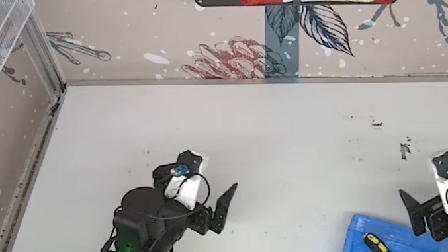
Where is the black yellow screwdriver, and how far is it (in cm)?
(378, 245), 91.9 cm
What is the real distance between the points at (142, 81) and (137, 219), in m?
0.69
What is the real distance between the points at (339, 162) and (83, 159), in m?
0.58
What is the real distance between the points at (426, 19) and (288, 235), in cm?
61.4
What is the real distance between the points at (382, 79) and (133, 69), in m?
0.65
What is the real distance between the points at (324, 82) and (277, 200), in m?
0.39
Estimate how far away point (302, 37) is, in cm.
118.6
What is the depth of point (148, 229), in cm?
65.5
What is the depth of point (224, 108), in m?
1.24
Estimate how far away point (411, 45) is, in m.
1.21
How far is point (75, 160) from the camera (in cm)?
109.4
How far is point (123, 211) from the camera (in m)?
0.64
